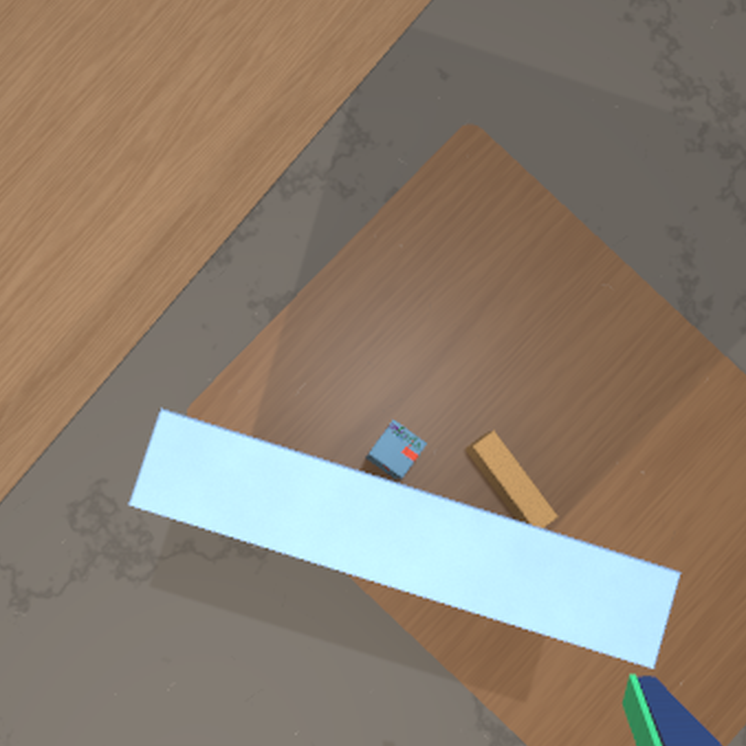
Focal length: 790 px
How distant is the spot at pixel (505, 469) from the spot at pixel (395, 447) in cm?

Approximately 7.9 cm.

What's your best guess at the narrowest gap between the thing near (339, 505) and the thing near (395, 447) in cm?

Approximately 0.8 cm.

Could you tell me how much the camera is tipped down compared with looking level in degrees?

Approximately 81 deg.

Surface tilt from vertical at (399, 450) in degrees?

Approximately 90 deg.

